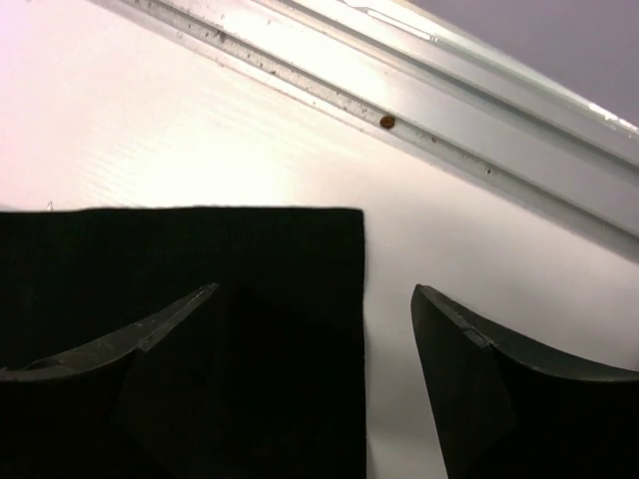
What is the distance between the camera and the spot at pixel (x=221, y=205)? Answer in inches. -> 6.6 inches
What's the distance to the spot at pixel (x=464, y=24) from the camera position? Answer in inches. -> 6.8 inches
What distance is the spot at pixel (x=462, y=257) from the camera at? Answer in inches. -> 6.3 inches
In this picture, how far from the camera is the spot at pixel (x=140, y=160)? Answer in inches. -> 6.7 inches
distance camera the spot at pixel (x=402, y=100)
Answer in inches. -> 6.9 inches
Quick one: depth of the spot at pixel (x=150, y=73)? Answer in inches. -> 6.8 inches
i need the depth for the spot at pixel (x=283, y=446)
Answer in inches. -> 6.1 inches
